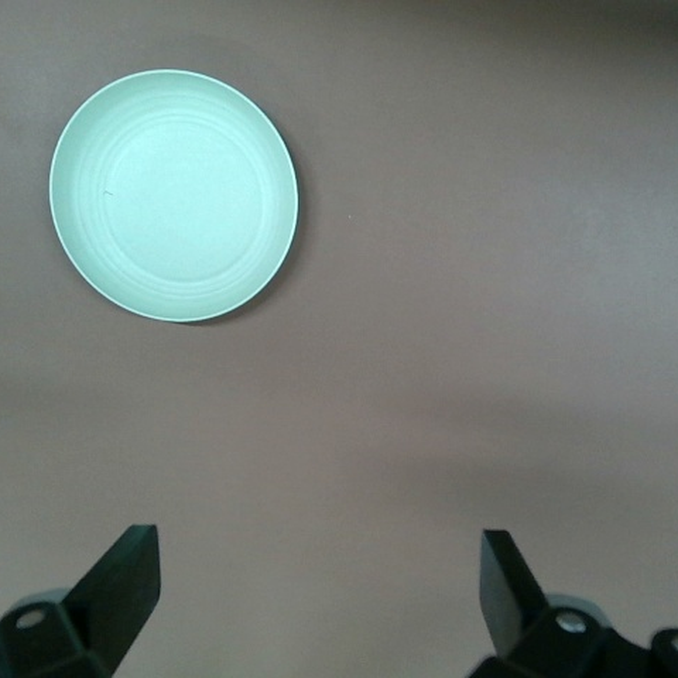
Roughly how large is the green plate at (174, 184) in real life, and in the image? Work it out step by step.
Actual span ~ 22.9 cm
Opposite edges: (173, 71), (173, 319)
Apparent span = 319 - 71 = 248 px
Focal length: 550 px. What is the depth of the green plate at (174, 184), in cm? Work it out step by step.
Distance from the camera = focal length * actual span / apparent span = 550 * 22.9 / 248 = 50.8 cm
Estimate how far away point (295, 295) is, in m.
0.549
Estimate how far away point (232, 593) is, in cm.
59.6
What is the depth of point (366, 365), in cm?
56.3
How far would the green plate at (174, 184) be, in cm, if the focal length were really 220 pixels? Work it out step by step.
Distance from the camera = focal length * actual span / apparent span = 220 * 22.9 / 248 = 20.3 cm
